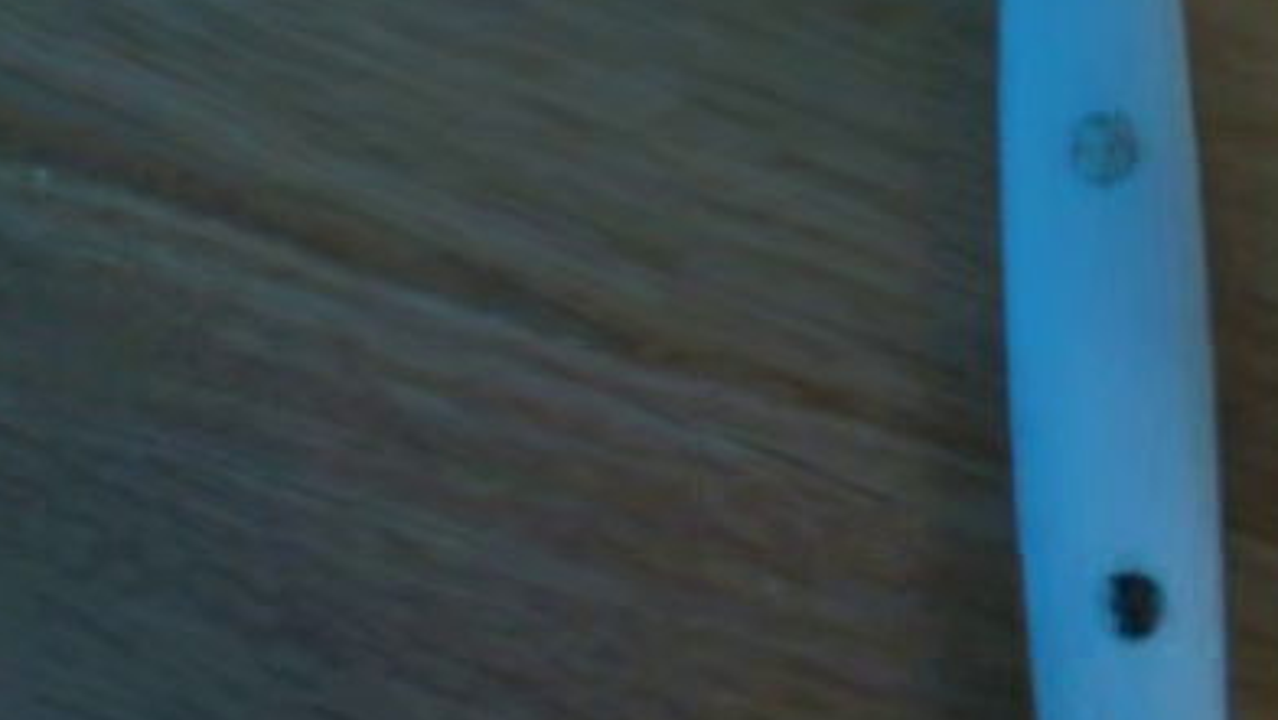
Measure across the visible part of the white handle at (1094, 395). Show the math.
True size: about 1.5 cm
Endpoints: (1011, 400), (1210, 390)
Apparent size = sqrt((1210 - 1011)^2 + (400 - 390)^2) = 199 px
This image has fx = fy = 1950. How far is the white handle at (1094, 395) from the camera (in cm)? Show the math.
Distance from the camera = focal length * true size / apparent size = 1950 * 1.5 / 199 = 14.7 cm
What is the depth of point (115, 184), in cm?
17.7
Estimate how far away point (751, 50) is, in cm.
17.8
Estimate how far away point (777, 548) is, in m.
0.167
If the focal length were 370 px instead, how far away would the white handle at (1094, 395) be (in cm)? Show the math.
Distance from the camera = focal length * true size / apparent size = 370 * 1.5 / 199 = 2.8 cm
